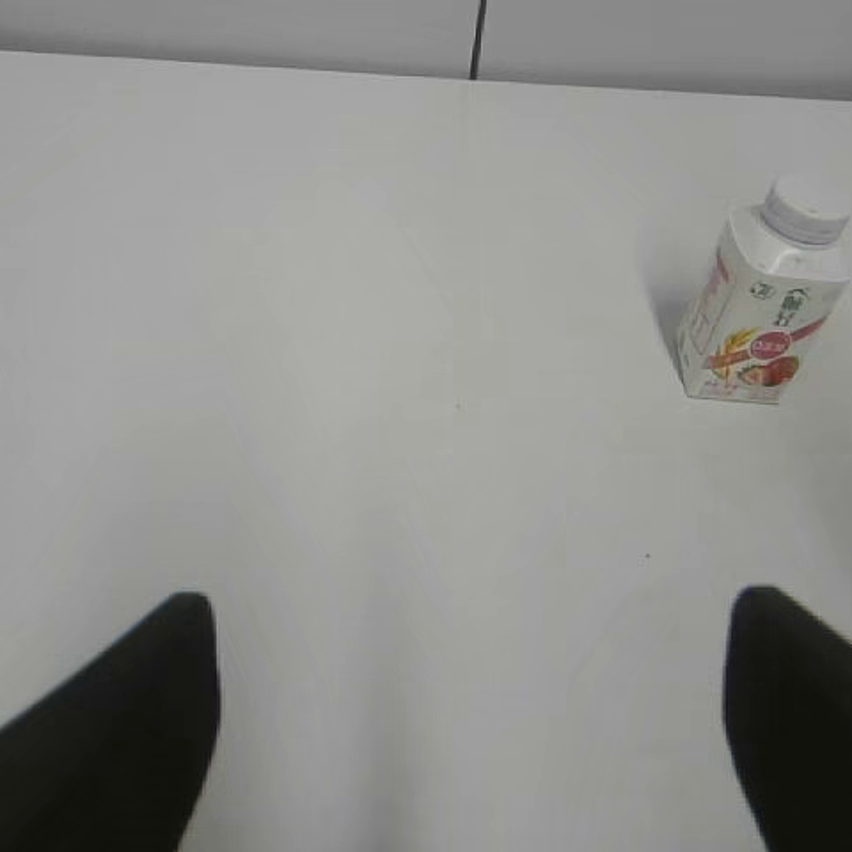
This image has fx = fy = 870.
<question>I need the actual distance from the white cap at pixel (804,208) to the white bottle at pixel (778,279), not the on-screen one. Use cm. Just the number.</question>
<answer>3.5</answer>
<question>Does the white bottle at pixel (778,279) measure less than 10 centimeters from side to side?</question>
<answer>yes</answer>
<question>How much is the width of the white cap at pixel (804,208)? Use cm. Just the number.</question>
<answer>3.8</answer>
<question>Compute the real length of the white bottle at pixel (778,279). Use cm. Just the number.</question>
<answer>12.5</answer>
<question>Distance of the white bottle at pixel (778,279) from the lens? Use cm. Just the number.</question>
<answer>43.0</answer>
